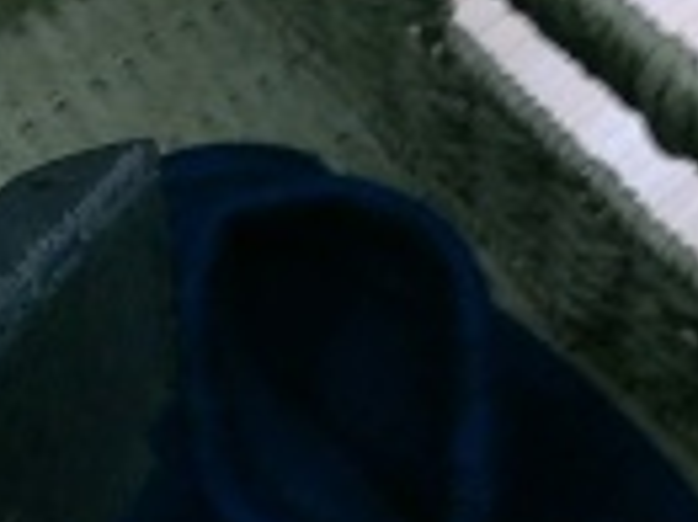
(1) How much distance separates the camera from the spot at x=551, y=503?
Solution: Maybe 21.4cm.
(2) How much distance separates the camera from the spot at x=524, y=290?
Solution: Maybe 25.7cm.
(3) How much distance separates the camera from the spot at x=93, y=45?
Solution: Maybe 30.1cm.
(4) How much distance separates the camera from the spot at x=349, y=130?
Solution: Maybe 28.0cm.
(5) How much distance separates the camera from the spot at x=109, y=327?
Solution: Maybe 8.8cm.
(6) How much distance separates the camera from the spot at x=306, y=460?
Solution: Maybe 20.5cm.
